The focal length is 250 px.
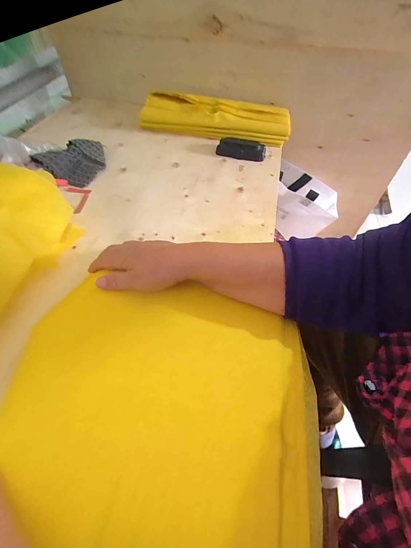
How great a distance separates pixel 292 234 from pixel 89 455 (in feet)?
2.66

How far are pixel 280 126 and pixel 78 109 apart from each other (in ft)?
1.98

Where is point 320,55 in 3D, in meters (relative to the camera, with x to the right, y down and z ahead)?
(0.284, -0.542, 0.632)

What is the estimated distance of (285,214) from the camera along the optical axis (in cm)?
81.6

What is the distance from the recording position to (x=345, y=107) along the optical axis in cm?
68.1

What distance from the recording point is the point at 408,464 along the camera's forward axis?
150 millimetres

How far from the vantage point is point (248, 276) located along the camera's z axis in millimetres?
277

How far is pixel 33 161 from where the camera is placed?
0.50m

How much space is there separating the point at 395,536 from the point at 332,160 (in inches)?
32.74

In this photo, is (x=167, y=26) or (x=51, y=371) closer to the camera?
(x=51, y=371)

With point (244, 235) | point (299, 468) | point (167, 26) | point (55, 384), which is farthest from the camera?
point (167, 26)

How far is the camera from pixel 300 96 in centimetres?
69.3

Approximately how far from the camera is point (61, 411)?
23.2cm

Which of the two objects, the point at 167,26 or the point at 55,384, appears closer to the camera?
the point at 55,384

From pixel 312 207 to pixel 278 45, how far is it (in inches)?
15.69

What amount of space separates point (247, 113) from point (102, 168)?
0.38m

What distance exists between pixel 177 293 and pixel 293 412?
0.17m

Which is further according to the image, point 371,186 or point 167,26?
point 371,186

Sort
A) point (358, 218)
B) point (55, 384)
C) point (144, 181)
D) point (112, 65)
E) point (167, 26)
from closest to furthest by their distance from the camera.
1. point (55, 384)
2. point (144, 181)
3. point (167, 26)
4. point (112, 65)
5. point (358, 218)

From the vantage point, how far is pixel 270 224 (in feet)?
1.48

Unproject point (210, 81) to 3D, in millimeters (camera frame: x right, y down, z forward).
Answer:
(13, -547, 724)

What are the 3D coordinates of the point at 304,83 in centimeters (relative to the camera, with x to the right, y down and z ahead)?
(25.9, -49.8, 66.8)

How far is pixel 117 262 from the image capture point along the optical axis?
0.32m
